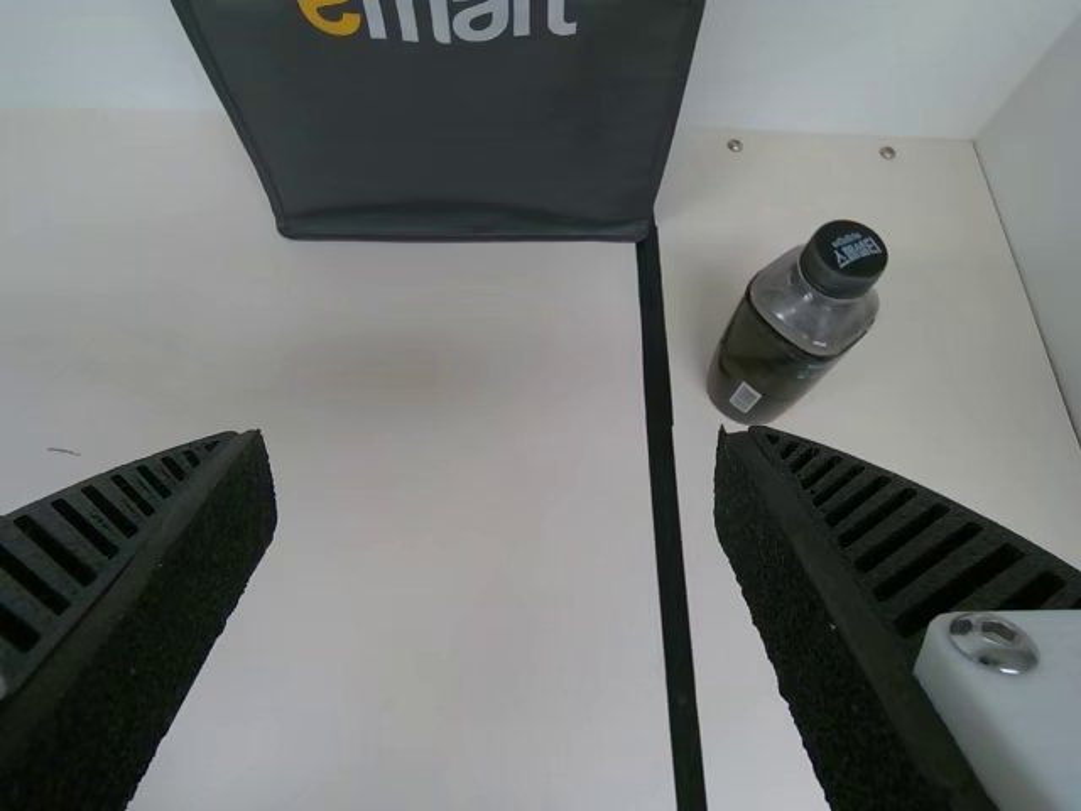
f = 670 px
Any idea how wide the black-capped bottle @ (808,304) is? Answer: The black-capped bottle @ (808,304): about 6.6cm.
